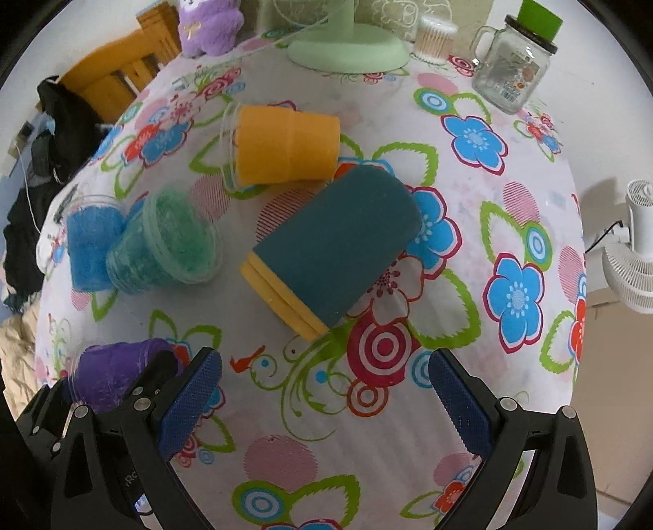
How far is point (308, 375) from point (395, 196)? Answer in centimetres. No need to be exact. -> 13 centimetres
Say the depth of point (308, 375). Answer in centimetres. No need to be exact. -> 17 centimetres
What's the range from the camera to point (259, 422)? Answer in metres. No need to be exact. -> 0.16 metres
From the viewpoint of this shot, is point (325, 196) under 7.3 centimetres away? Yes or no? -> no
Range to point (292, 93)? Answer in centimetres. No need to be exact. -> 23 centimetres
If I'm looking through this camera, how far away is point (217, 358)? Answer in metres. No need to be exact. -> 0.11 metres
